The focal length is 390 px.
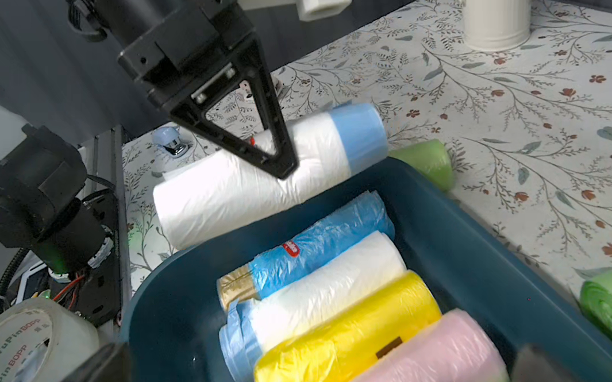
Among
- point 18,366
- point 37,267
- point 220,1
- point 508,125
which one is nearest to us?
point 220,1

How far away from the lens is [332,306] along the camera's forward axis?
11.18 inches

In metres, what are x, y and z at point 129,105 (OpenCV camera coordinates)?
(-0.318, -0.147, 0.703)

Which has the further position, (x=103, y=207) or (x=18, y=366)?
(x=103, y=207)

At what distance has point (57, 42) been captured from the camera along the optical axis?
0.612 m

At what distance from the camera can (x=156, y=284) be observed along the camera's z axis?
0.314m

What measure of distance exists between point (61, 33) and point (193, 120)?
55.1 cm

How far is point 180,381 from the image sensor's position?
0.309 m

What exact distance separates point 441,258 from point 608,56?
0.357 m

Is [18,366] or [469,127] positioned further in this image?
[469,127]

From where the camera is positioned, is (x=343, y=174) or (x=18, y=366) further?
(x=18, y=366)

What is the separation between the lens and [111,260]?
1.467 ft

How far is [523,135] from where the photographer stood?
1.299ft

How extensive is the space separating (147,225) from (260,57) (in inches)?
13.14

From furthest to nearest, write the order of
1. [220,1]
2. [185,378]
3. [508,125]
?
[508,125] > [185,378] > [220,1]

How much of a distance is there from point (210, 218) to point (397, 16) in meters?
0.602

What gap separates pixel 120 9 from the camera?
196 mm

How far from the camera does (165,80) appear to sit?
0.194m

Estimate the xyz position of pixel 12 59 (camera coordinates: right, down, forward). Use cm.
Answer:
(-45.2, -19.3, 60.4)

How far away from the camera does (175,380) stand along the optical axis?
0.998 feet

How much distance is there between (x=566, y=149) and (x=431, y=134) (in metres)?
0.136

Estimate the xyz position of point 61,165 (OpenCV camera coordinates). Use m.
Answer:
(-0.239, -0.026, 0.392)

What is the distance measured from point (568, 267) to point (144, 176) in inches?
20.00
